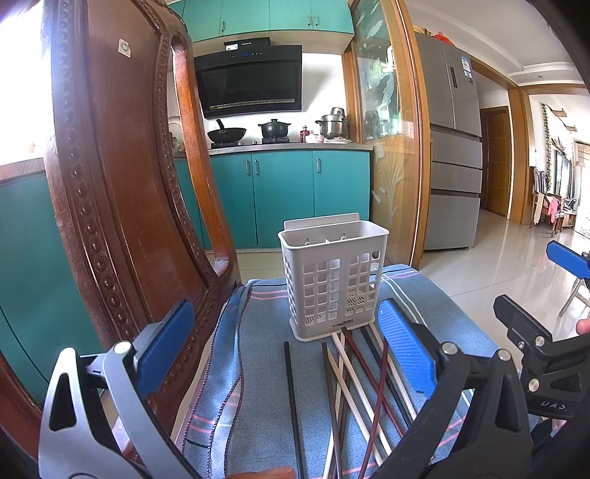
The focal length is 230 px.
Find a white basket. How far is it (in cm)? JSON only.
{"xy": [332, 257], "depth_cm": 29.1}
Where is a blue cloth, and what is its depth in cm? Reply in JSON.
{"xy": [238, 429], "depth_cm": 18.0}
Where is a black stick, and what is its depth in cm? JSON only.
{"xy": [287, 353], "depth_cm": 29.8}
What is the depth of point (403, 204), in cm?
120.3
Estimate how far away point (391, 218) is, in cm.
137.4
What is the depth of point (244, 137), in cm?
182.1
